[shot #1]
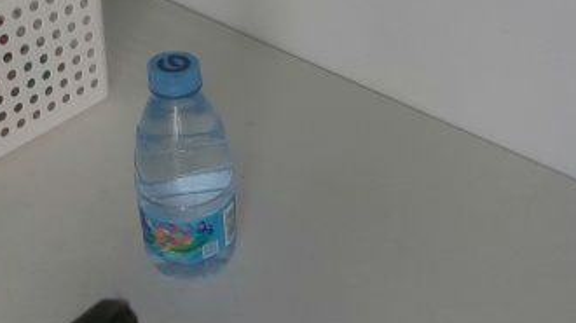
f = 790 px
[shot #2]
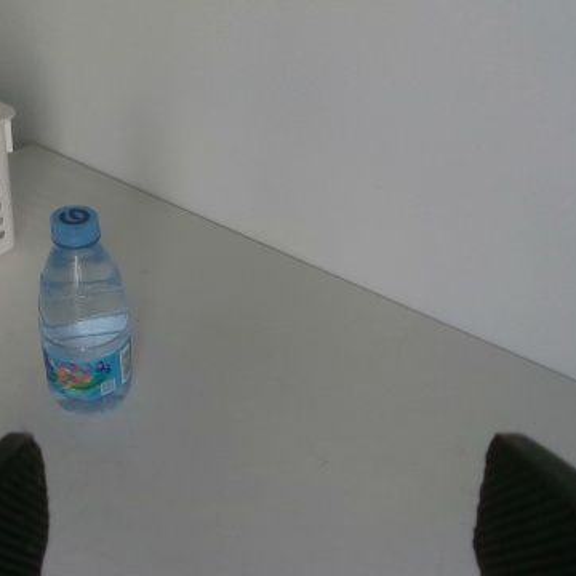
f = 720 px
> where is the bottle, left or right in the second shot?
left
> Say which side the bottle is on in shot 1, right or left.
left
